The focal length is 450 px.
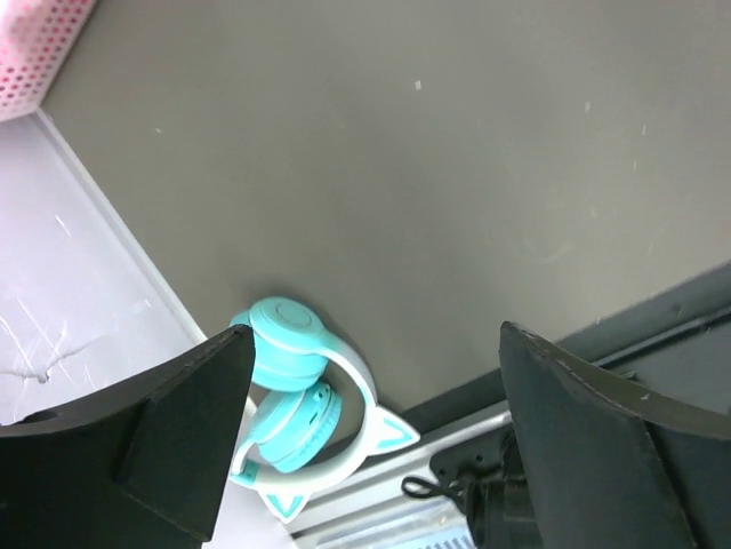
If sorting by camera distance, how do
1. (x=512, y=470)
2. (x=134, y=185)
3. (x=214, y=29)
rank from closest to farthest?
(x=512, y=470) < (x=214, y=29) < (x=134, y=185)

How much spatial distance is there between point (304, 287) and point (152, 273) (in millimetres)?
219

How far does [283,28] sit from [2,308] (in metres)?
0.350

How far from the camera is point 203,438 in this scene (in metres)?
0.109

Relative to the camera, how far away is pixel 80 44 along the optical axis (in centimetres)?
41.3

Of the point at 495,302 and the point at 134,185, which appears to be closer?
the point at 495,302

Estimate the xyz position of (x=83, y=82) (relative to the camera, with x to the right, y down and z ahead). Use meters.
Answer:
(-0.277, -0.185, 0.424)

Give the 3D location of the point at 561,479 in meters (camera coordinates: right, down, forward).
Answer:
(0.042, 0.046, 0.099)

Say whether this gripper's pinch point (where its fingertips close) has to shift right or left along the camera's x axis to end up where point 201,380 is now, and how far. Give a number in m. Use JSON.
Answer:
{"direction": "left", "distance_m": 0.042}

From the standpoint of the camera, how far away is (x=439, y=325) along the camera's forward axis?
38.4 centimetres

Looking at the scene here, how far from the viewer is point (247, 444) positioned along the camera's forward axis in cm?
39.9

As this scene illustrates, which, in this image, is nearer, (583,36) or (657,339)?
(583,36)

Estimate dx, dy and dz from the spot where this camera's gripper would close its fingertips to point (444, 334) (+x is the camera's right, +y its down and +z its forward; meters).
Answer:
(0.062, 0.032, 0.235)

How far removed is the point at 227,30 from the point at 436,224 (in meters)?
0.236

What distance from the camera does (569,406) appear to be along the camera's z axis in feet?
0.310

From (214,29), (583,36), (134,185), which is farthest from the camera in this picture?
(134,185)

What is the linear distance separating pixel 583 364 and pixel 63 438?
103mm

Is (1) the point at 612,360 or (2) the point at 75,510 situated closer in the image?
(2) the point at 75,510

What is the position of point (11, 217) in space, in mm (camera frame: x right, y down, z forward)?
(-360, -57, 442)

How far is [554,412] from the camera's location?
102mm

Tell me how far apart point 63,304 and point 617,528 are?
19.94 inches

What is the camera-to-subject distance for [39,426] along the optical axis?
0.066 meters

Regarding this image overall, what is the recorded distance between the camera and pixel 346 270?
39.5 centimetres

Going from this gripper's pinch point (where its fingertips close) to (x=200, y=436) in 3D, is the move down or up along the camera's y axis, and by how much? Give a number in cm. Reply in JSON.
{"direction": "down", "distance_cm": 1.9}

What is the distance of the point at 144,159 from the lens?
428mm

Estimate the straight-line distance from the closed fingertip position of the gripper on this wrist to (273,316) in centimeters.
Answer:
23.1
